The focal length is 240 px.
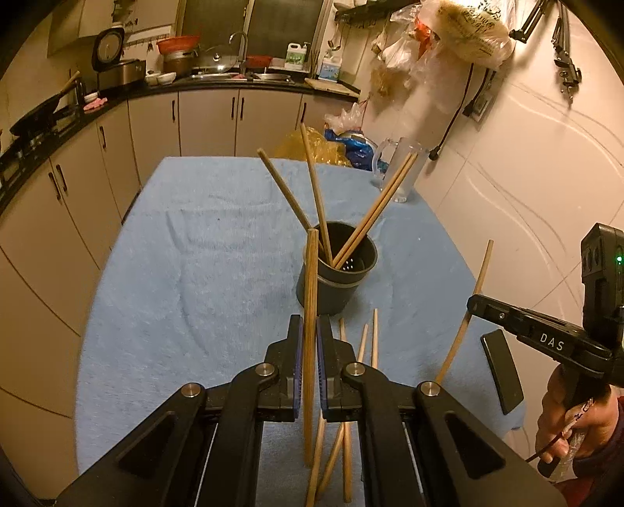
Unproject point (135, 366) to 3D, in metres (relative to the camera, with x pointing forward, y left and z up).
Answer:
(0.203, 0.203, -0.124)

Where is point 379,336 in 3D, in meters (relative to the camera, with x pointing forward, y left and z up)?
(0.309, -0.096, -0.106)

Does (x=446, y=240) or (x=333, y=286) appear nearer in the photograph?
(x=333, y=286)

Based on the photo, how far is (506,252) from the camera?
45.7cm

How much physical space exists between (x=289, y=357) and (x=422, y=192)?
86.8cm

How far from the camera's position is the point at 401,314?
0.34 meters

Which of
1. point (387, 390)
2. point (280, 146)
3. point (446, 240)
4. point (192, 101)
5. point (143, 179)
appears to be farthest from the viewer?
point (143, 179)

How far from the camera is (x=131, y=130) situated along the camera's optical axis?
102.7 cm

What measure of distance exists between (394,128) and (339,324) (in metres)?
0.96

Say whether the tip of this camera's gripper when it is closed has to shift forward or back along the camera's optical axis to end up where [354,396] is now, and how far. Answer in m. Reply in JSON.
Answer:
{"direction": "back", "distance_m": 0.066}

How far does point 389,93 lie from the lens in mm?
869

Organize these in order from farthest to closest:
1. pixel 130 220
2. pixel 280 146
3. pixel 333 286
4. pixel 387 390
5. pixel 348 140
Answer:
pixel 348 140, pixel 280 146, pixel 130 220, pixel 333 286, pixel 387 390

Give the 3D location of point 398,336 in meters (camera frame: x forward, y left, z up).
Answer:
(0.315, -0.127, -0.110)

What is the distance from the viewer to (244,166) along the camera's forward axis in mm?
516

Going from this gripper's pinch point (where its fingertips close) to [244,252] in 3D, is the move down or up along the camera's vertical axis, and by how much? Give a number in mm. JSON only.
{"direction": "up", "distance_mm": 46}

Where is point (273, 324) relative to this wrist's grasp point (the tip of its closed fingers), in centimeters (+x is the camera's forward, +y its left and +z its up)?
(15.9, 4.6, -4.5)

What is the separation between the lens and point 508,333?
431mm

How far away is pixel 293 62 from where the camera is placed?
1.36 m

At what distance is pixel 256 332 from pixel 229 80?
1393mm

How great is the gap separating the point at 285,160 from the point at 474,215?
0.55 metres

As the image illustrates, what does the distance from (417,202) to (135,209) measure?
66.4 centimetres

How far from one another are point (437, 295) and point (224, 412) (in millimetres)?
418

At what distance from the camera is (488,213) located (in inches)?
20.07

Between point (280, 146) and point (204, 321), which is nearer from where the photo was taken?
point (204, 321)

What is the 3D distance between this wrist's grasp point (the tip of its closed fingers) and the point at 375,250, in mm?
163

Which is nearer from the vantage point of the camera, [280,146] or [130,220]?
[130,220]

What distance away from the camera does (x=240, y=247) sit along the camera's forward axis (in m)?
0.36
